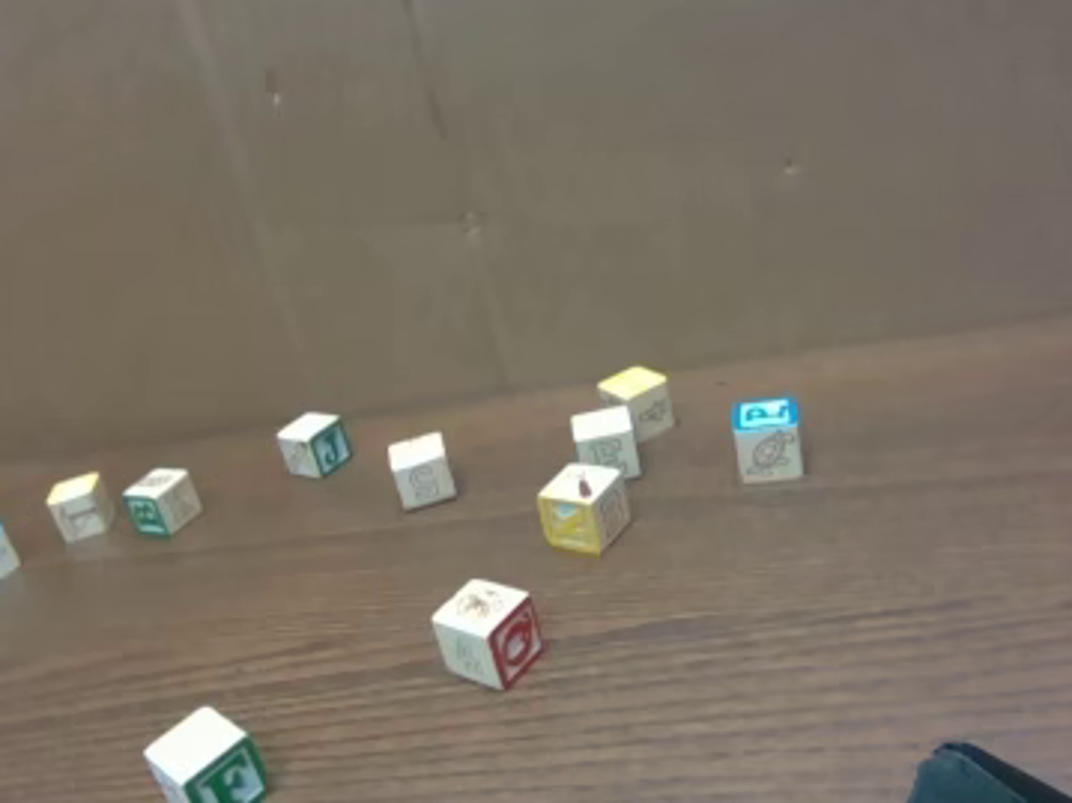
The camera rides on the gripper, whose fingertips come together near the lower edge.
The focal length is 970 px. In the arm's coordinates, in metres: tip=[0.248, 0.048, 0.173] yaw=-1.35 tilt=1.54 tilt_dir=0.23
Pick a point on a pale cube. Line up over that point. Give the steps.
Pale cube: pixel (207, 765)
Going straight down, the gripper lands: below the picture
Offset right in the picture ≈ -0.132 m
Offset up in the picture ≈ 0.189 m
Picture right, in the arm's axes = (cos(yaw), sin(yaw)) = (cos(-1.35), sin(-1.35)) = (0.219, -0.976)
Picture up, in the arm's axes = (-sin(yaw), cos(yaw)) = (0.976, 0.219)
Move = offset right × picture right + offset up × picture up = -0.132 × (0.219, -0.976) + 0.189 × (0.976, 0.219) = (0.156, 0.170) m
Goal = tip + move = (0.248, 0.048) + (0.156, 0.170) = (0.404, 0.218) m
Length of the move = √(0.156² + 0.170²) = 0.231 m
Lined up to begin with (within 0.02 m)? 0.231 ≥ 0.02, so no
